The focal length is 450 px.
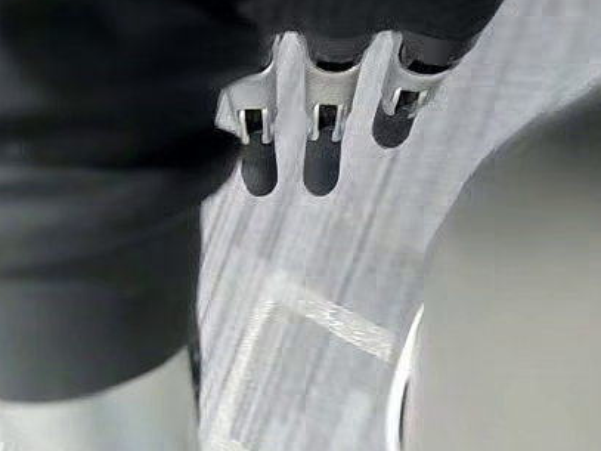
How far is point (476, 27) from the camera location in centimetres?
8.5

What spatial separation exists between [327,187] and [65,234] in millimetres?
155

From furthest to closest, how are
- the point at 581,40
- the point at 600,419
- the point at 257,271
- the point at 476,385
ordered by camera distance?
1. the point at 257,271
2. the point at 581,40
3. the point at 476,385
4. the point at 600,419

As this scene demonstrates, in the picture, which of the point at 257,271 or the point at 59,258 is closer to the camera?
the point at 59,258

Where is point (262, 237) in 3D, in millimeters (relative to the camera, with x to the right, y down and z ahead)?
(-60, 17, 683)

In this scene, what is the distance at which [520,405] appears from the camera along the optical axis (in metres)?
0.166

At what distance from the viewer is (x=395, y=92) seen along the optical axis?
14.6 centimetres

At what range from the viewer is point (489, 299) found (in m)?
0.179

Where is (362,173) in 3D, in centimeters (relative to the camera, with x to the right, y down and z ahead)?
(8.3, -7.1, 60.4)

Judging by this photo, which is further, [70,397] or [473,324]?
[473,324]

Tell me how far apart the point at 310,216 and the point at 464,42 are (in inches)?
21.47

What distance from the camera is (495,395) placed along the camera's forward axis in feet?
0.572

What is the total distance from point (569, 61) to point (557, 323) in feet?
1.459

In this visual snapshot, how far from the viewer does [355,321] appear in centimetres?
58.6

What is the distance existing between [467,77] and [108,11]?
0.571m

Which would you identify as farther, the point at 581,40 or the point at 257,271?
the point at 257,271

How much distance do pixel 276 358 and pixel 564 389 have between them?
20.59 inches

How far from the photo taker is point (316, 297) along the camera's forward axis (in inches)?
24.39

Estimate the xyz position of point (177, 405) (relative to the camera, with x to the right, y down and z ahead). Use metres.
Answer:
(-0.016, 0.023, 0.059)

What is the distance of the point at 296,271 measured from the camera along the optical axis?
2.110ft

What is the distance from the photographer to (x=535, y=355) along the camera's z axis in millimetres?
161

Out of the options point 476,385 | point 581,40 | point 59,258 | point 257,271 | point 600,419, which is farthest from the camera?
point 257,271

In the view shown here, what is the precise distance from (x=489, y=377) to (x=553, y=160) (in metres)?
0.087
